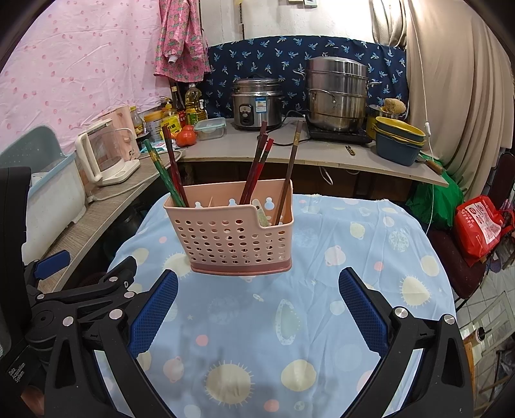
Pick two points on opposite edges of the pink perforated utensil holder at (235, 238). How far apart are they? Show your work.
True size ≈ 17.8 cm
Opposite edges: (174, 230), (292, 227)
Apparent size = √((292 − 174)² + (230 − 227)²) = 118 px
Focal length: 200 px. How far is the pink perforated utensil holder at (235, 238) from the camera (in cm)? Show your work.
Depth = focal length × true size ÷ apparent size = 200 × 17.8 ÷ 118 = 30.2 cm
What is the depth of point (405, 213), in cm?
42.1
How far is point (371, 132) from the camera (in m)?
0.800
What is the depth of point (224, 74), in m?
0.973
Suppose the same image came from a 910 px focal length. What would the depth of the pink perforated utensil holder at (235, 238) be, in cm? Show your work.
Depth = focal length × true size ÷ apparent size = 910 × 17.8 ÷ 118 = 137.3 cm
